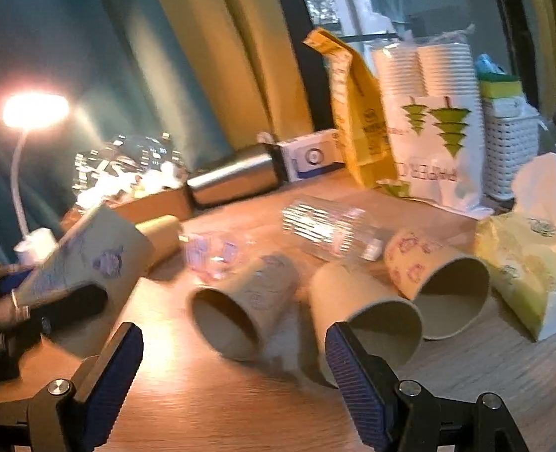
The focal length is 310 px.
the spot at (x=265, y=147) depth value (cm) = 53.0
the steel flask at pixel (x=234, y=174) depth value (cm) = 52.5
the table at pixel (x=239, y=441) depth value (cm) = 16.7
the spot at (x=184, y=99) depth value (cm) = 48.4
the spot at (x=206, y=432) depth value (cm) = 17.5
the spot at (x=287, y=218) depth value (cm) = 34.2
